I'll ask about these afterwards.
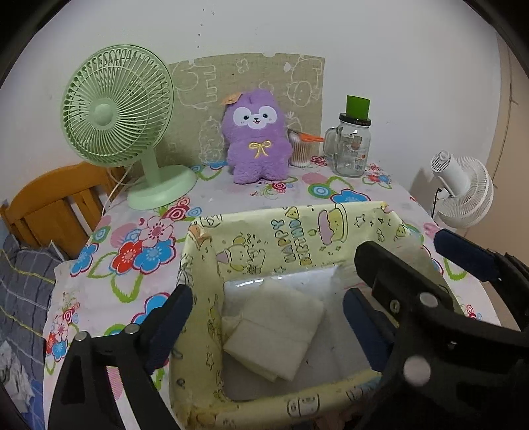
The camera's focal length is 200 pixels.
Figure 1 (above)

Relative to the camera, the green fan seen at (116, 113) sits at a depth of 19 centimeters.
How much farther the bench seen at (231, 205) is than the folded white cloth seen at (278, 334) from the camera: 20 centimeters.
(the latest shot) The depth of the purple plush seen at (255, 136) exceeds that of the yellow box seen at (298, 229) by 18 centimeters.
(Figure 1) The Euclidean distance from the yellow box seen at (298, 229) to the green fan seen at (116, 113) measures 30 centimeters.
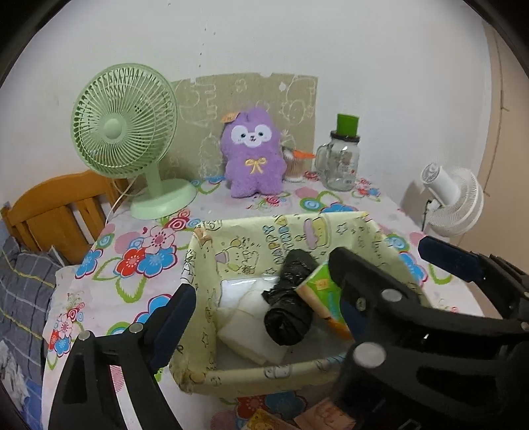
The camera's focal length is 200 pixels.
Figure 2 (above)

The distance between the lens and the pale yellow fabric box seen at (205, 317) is 16 centimeters.
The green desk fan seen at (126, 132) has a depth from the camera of 24 centimeters.
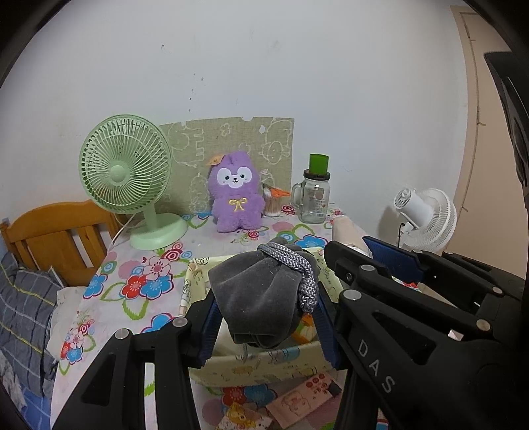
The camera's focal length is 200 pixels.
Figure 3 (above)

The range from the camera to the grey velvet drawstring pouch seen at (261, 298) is 9 centimeters.
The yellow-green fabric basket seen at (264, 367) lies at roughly 16 centimeters from the camera.
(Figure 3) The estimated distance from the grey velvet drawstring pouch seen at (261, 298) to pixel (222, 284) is 2 centimeters.
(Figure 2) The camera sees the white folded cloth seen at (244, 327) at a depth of 18 centimeters.
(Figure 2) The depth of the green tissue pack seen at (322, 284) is 17 centimeters.
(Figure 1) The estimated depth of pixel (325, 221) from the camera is 19 centimeters.
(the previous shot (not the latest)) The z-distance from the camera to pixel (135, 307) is 22 centimeters.
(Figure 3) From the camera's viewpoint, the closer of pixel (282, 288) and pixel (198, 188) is pixel (282, 288).
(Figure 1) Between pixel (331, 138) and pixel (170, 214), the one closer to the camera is pixel (170, 214).
